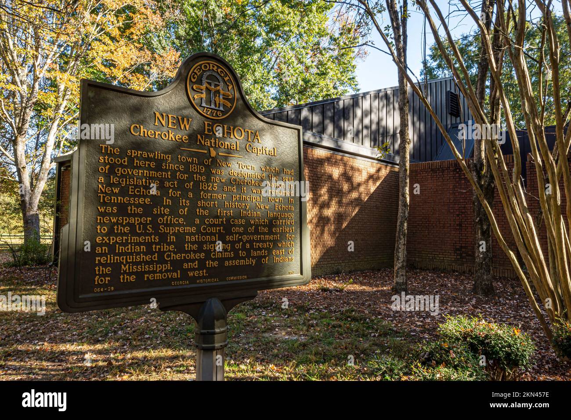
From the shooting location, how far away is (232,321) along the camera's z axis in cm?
741

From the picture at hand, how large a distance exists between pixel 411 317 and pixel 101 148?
659cm

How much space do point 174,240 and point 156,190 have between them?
441mm

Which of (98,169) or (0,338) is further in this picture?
(0,338)

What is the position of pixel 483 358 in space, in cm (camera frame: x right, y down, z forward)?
(226, 170, 420)

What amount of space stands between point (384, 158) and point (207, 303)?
42.9ft

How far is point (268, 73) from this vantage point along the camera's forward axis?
82.1 feet

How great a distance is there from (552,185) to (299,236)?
115 inches

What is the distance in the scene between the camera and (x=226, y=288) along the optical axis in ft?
11.0

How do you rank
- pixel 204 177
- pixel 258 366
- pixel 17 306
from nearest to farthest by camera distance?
pixel 204 177
pixel 258 366
pixel 17 306

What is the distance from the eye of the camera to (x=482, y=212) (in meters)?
9.22

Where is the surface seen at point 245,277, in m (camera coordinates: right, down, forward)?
(-0.38, 0.64, 3.50)

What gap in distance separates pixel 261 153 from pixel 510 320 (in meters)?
6.48

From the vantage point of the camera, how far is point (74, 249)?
264 centimetres

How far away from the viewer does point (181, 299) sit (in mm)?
3109

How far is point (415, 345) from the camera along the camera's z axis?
18.9 ft

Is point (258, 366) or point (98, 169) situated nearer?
point (98, 169)

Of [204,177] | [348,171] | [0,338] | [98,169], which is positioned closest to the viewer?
[98,169]

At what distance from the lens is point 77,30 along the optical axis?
46.3 feet

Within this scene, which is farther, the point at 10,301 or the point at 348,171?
the point at 348,171

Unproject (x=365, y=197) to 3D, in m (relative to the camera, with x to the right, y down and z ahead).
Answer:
(3.08, -0.48, 14.12)

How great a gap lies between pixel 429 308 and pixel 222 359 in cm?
627

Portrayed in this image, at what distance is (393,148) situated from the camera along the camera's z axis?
15562 millimetres
